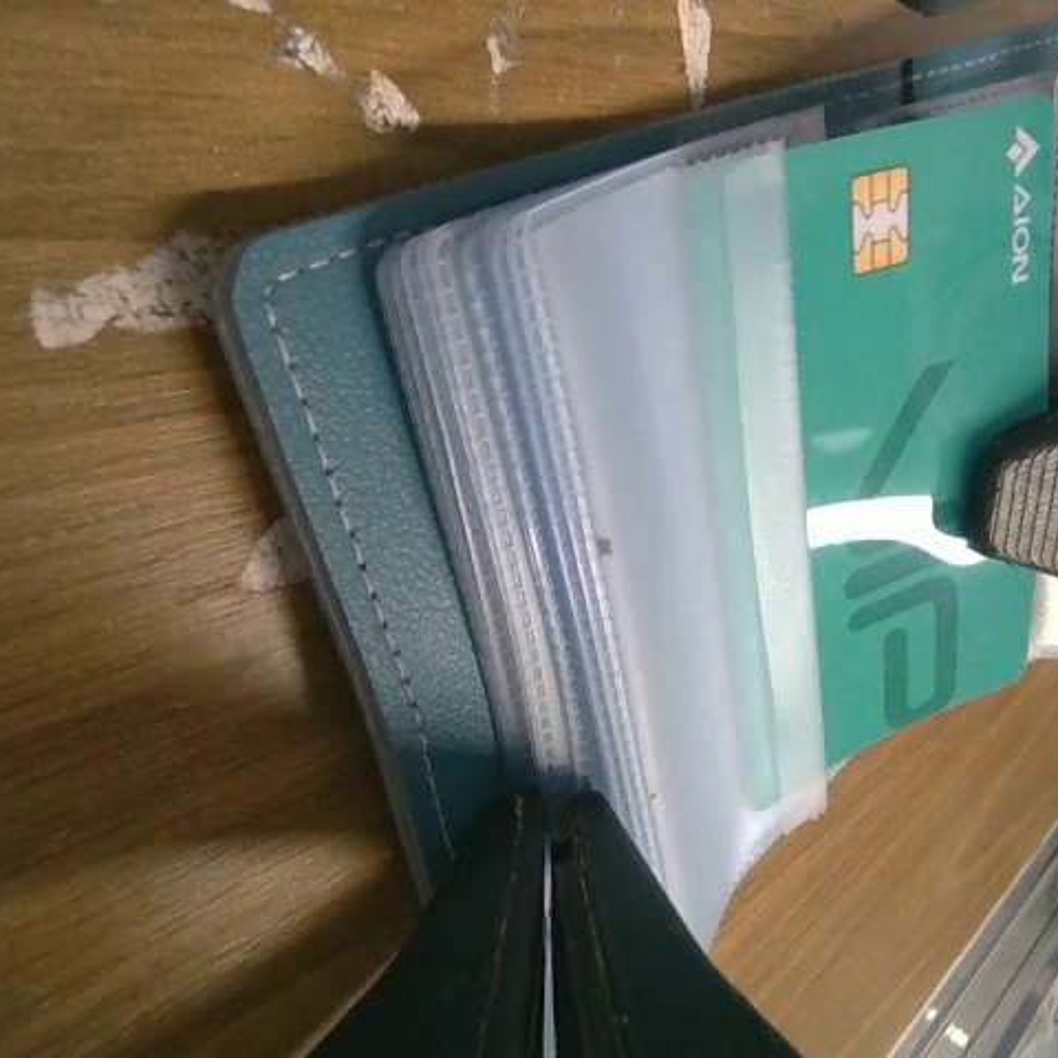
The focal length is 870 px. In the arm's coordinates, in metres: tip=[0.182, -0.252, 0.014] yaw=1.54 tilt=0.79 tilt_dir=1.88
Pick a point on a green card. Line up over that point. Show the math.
Green card: at (922, 219)
Where the gripper would land: (503, 824)
Offset right in the image ≈ 0.049 m
Offset up in the image ≈ 0.070 m
Image right, in the arm's axes = (cos(yaw), sin(yaw)) = (cos(1.54), sin(1.54)) = (0.031, 1.000)
Image up, in the arm's axes = (-sin(yaw), cos(yaw)) = (-1.000, 0.031)
Move = offset right × image right + offset up × image up = 0.049 × (0.031, 1.000) + 0.070 × (-1.000, 0.031) = (-0.068, 0.051) m
New position = tip + move = (0.182, -0.252) + (-0.068, 0.051) = (0.114, -0.201) m
Distance to move = √((-0.068)² + 0.051²) = 0.085 m
Lined up to begin with (within 0.02 m)? 0.085 ≥ 0.02, so no
